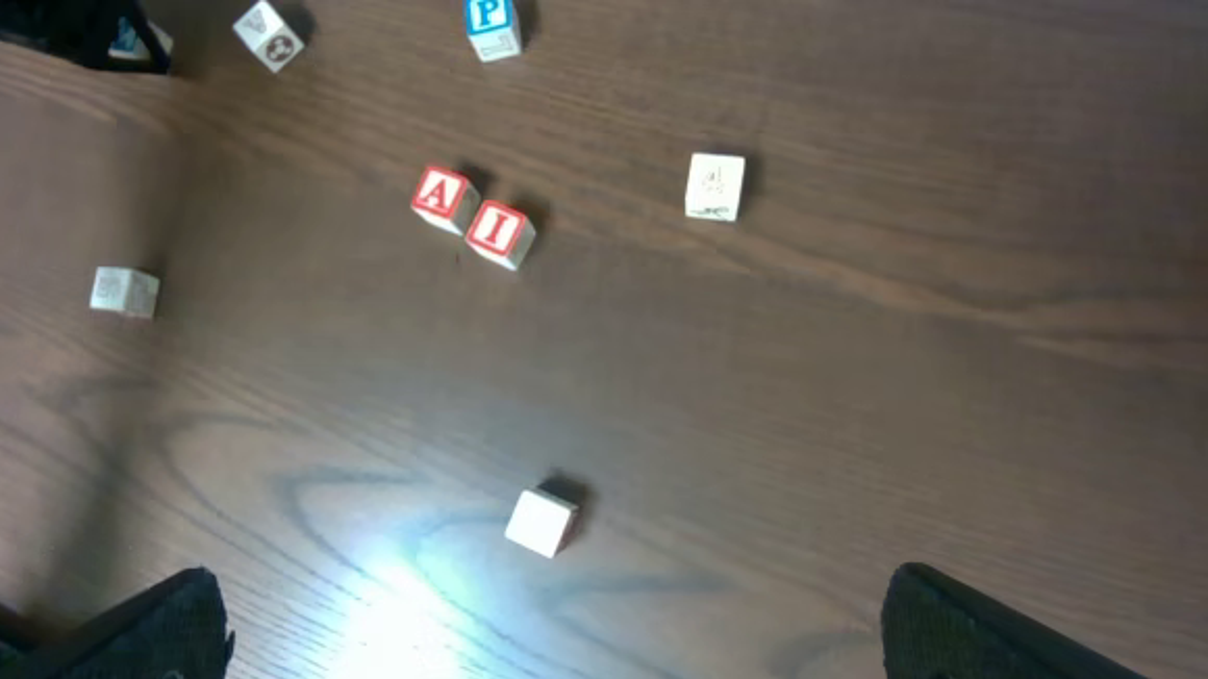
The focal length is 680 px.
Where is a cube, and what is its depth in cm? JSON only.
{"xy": [500, 232], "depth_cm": 41.6}
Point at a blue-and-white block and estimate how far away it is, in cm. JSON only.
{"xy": [488, 38], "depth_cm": 44.3}
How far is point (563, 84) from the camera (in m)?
0.453
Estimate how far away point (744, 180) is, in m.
0.419
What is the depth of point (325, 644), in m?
0.437
